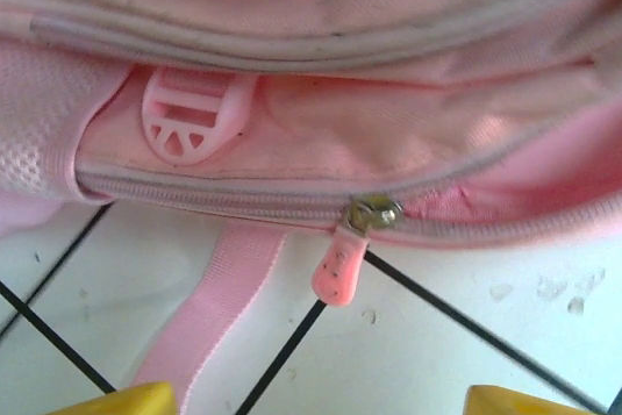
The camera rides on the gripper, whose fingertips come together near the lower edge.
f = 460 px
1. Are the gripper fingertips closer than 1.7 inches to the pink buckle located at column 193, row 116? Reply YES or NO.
NO
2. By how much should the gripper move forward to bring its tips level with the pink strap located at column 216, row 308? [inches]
roughly 3.0 inches
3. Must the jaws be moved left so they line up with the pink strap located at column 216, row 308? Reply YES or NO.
YES
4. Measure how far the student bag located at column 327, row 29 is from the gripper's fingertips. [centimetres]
roughly 9.3 centimetres
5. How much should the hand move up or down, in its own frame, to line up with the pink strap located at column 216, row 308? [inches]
down: 1.1 inches
